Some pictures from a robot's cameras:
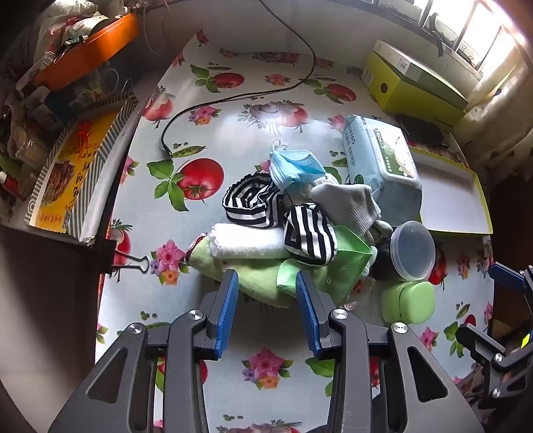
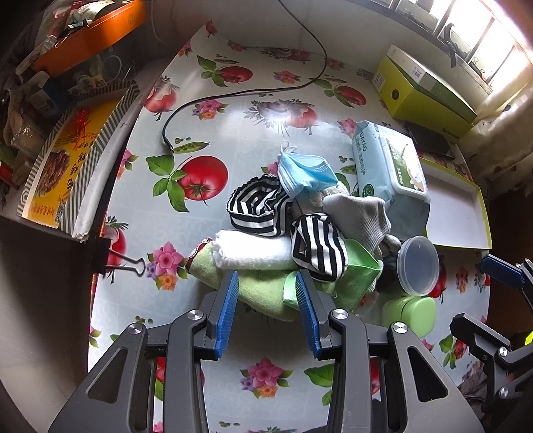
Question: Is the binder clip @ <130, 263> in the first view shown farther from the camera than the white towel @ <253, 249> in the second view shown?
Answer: Yep

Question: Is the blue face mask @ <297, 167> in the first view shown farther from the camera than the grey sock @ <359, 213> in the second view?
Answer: Yep

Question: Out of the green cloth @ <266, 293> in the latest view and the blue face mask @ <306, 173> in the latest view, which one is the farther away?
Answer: The blue face mask

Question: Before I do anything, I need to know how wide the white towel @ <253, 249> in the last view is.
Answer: 31 mm

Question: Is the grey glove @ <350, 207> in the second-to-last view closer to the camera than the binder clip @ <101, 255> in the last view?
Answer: Yep

